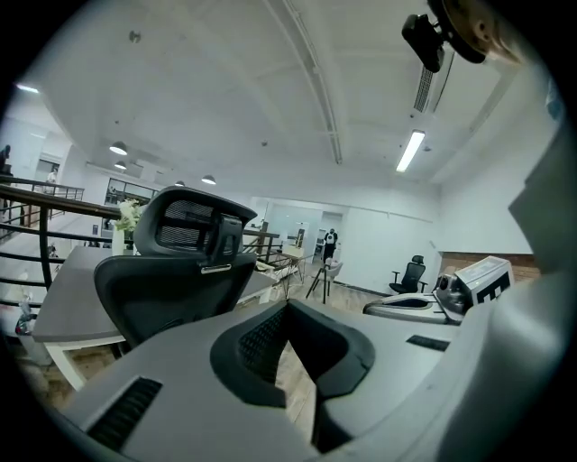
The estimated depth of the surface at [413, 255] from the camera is 253.2 cm.
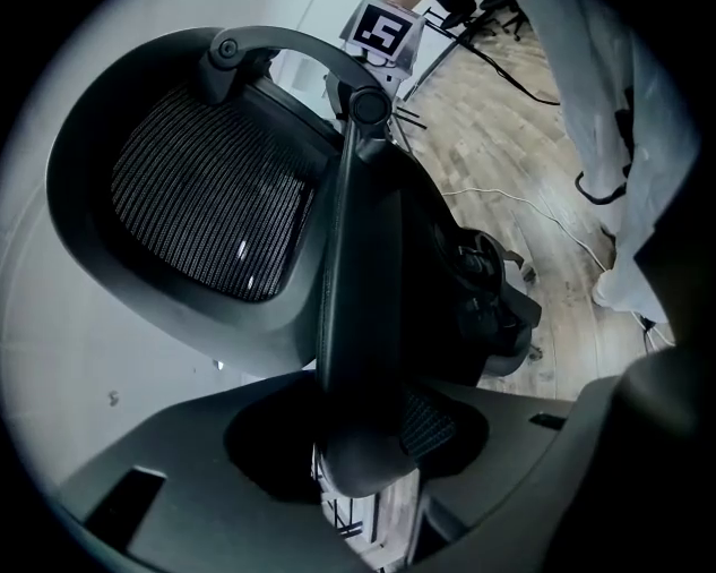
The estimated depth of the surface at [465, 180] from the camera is 104.9 cm.
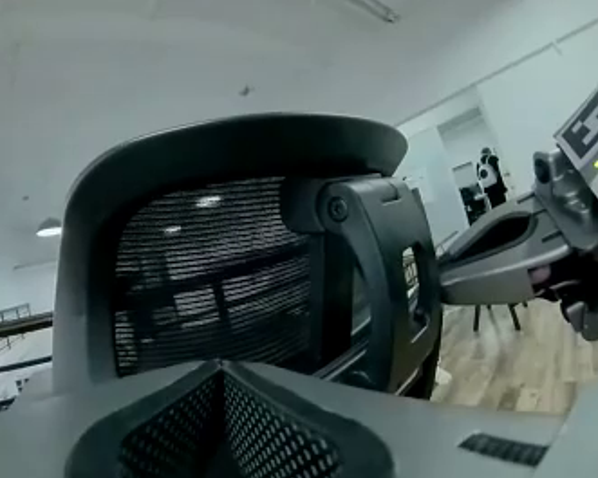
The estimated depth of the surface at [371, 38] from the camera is 302.2 cm.
